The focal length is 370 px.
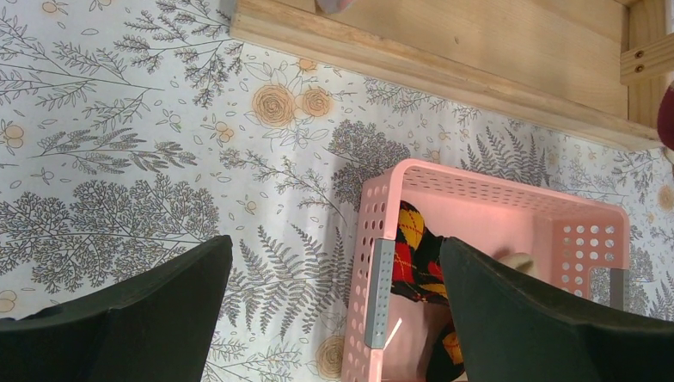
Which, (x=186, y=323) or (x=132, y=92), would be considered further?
(x=132, y=92)

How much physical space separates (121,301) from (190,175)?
239 mm

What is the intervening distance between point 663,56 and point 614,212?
0.868 feet

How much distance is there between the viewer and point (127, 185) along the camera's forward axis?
11.34 inches

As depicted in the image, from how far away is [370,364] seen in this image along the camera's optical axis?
0.862 feet

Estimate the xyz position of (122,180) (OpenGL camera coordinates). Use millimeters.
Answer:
(-166, 8, -287)

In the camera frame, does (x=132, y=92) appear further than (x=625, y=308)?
No

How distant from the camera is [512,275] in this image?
0.10 metres

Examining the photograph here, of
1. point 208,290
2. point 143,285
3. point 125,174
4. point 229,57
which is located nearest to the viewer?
point 143,285

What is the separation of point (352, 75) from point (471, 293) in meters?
0.30

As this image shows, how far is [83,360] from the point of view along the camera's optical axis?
0.06 m

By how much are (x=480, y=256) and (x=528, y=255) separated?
33.7cm

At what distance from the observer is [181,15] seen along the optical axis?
0.31 m

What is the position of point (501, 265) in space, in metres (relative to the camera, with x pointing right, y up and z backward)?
(0.050, -0.022, -0.110)

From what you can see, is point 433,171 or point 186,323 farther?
point 433,171

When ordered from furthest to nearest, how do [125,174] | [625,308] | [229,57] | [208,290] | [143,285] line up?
[625,308] → [229,57] → [125,174] → [208,290] → [143,285]

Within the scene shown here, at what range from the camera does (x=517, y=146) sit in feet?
1.47

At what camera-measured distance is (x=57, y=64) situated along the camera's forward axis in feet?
0.91

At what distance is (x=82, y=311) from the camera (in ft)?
0.24

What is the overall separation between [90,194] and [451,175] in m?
0.28

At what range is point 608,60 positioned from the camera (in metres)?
0.52

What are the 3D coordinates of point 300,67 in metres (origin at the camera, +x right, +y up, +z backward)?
(-0.034, 0.116, -0.351)

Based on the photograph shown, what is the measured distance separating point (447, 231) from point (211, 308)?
31.1cm
